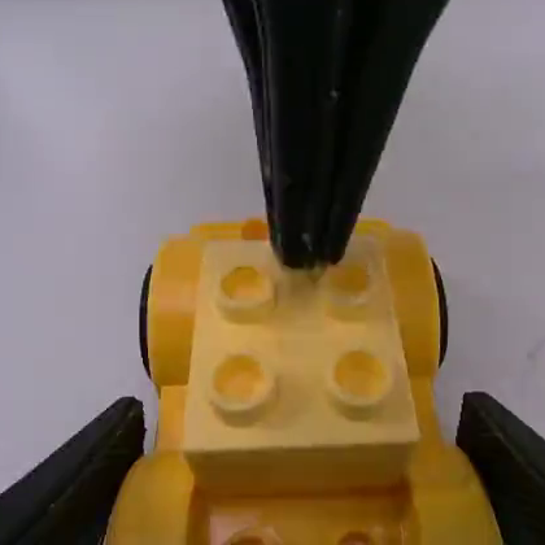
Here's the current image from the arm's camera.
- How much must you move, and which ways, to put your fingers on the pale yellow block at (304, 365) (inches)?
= left 0.0, up 0.9, back 0.4
